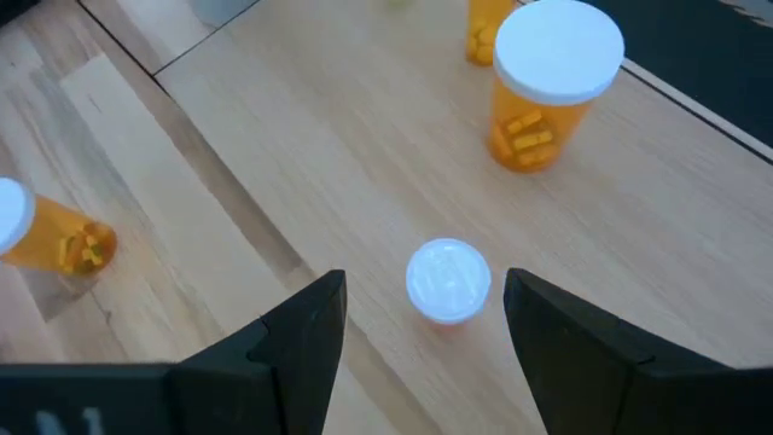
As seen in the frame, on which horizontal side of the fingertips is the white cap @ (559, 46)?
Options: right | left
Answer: right
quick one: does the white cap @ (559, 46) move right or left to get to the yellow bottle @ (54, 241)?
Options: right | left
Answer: left
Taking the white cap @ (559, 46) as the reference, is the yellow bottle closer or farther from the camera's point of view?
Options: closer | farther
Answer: farther
